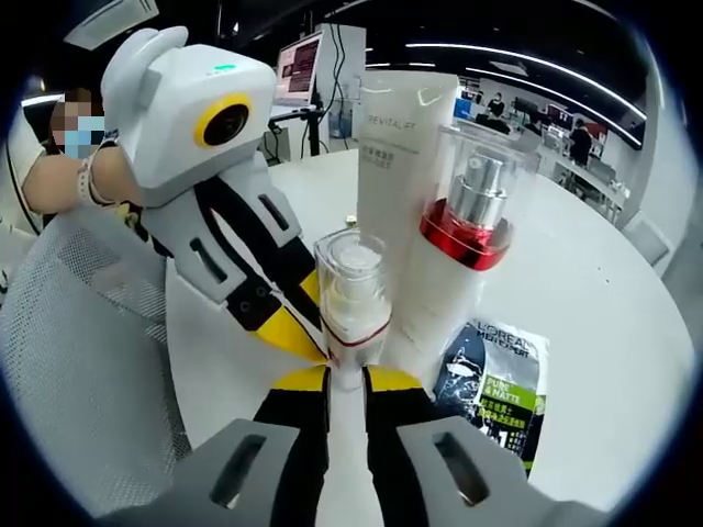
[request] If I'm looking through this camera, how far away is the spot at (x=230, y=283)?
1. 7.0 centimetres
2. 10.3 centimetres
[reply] 2.
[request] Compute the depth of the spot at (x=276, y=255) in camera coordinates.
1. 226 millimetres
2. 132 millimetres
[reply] 2.
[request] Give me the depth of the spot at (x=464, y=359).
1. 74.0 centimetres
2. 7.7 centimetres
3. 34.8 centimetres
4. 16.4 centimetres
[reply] 4.
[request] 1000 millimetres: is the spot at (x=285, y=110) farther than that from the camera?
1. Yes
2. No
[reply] 2.
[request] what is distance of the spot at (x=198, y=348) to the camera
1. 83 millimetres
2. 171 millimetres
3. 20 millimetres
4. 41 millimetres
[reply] 2.
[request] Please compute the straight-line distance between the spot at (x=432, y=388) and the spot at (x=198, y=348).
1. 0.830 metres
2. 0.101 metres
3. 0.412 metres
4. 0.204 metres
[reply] 4.
